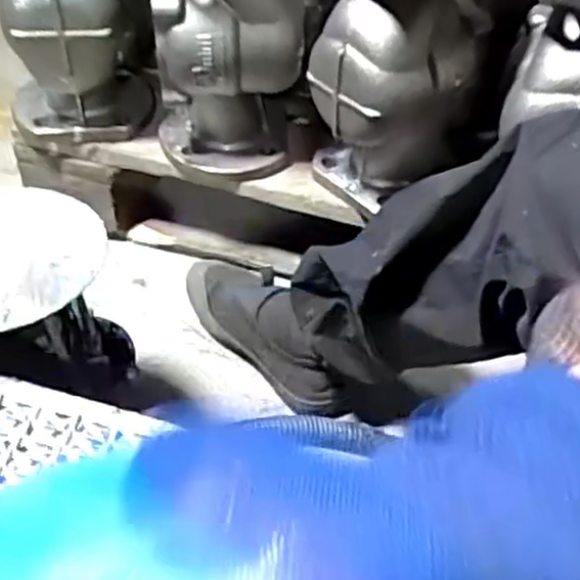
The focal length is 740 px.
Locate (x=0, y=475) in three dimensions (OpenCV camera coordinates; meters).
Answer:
(-0.190, 0.121, 0.501)

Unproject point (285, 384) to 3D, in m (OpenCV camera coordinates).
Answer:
(-0.004, 0.097, 0.767)

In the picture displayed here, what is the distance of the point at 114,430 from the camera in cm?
51.9

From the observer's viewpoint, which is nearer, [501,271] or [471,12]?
[501,271]

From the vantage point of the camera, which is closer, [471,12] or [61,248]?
[61,248]

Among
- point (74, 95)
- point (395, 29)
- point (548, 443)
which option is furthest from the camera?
point (74, 95)

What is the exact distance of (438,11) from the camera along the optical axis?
67.6 cm

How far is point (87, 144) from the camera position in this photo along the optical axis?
863 millimetres

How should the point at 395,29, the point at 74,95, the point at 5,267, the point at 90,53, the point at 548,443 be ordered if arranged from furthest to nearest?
the point at 74,95 → the point at 90,53 → the point at 395,29 → the point at 5,267 → the point at 548,443

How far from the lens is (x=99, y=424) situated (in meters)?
0.52

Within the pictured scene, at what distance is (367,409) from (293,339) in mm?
105

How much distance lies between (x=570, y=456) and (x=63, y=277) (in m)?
0.48

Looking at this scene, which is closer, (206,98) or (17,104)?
(206,98)

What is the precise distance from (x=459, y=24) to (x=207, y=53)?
9.89 inches

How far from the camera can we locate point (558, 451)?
0.14 m

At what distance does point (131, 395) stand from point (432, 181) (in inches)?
13.53

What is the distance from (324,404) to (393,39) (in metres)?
0.36

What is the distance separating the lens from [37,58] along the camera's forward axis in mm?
782

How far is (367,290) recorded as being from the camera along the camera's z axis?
1.906ft

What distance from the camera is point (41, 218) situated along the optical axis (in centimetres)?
61.0

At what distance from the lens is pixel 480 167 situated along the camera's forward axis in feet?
1.64

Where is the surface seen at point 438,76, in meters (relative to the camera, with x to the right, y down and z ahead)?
(0.142, -0.205, 0.701)

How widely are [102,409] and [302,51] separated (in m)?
0.44
